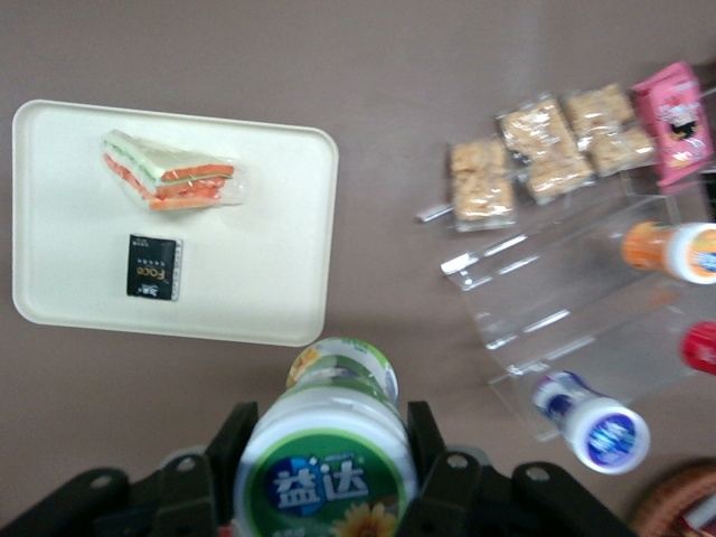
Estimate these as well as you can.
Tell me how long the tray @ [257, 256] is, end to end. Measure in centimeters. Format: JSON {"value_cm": 38.4}
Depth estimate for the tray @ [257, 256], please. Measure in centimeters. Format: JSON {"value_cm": 53.4}
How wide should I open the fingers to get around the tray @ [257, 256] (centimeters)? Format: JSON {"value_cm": 27.0}
